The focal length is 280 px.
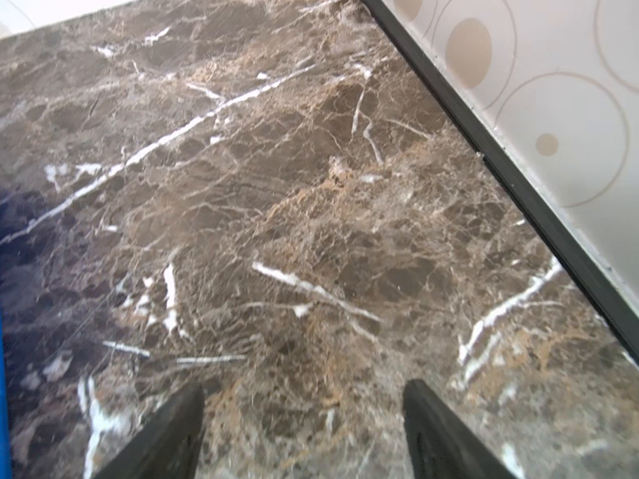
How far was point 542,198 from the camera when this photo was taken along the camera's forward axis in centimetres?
25.1

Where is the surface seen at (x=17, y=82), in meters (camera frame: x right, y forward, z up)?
(-0.269, 0.233, 0.130)

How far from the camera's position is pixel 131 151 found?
0.209 meters

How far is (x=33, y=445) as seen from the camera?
0.141 m

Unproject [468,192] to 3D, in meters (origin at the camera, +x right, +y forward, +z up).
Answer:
(0.102, 0.201, 0.031)

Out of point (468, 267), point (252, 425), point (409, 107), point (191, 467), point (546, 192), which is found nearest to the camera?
point (191, 467)

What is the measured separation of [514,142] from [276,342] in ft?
0.870

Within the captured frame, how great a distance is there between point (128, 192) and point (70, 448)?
0.475 ft

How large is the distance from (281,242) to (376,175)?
8.2 cm

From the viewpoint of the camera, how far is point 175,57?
0.807ft

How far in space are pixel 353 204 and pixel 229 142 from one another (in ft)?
0.348

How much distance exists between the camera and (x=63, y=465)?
0.455 ft

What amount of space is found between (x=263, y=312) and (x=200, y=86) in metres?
0.188

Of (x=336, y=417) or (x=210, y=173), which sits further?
(x=210, y=173)

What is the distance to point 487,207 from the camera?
0.647 feet

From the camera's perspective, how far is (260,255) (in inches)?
7.18

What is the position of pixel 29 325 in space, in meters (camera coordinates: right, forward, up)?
(-0.177, 0.162, -0.049)

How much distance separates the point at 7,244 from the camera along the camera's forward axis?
0.589 ft

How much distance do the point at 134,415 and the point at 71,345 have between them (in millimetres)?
57

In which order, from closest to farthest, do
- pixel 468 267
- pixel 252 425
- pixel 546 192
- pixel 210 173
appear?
pixel 252 425
pixel 468 267
pixel 210 173
pixel 546 192

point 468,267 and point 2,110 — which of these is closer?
point 468,267

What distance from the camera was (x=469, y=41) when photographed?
0.895ft

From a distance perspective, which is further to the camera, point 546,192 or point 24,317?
point 546,192
